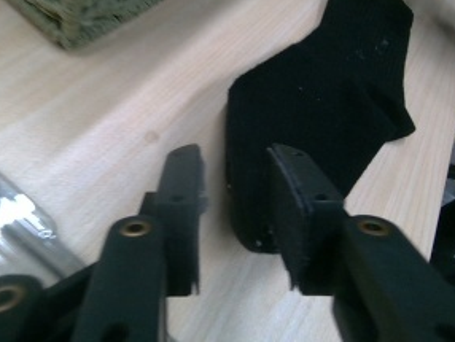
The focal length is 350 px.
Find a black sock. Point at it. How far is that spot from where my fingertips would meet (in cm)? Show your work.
Where the fingertips would meet: at (232, 174), depth ≈ 11.4 cm
Black sock: at (315, 101), depth ≈ 19.0 cm
Forward = object depth − fingertip depth = 19.0 − 11.4 = 7.6 cm
Right of the fingertips ≈ 5.3 cm
Down from the fingertips ≈ -3.5 cm
Distance = √(forward² + right² + down²) = √(7.6² + 5.3² + (-3.5)²) = 9.9 cm
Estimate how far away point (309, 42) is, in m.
0.211
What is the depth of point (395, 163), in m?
0.207
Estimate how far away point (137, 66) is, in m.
0.158
